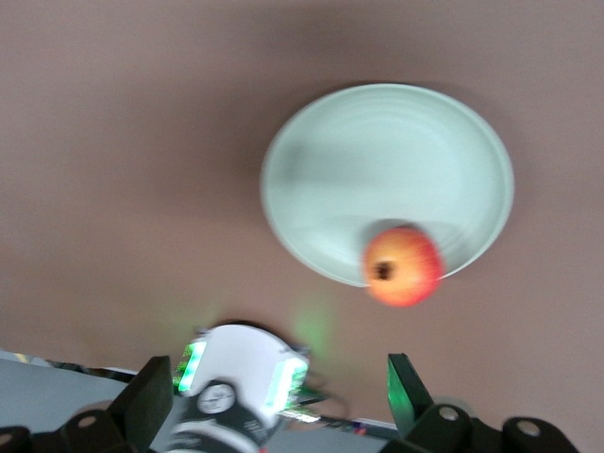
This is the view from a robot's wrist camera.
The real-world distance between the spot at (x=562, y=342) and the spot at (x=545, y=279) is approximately 112 mm.
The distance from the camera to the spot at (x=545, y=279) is 386 mm.
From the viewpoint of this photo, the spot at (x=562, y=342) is 436 mm away.
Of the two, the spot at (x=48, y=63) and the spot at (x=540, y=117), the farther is the spot at (x=48, y=63).
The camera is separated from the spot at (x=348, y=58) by 294 mm.
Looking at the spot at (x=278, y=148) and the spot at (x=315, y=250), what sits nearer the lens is the spot at (x=278, y=148).
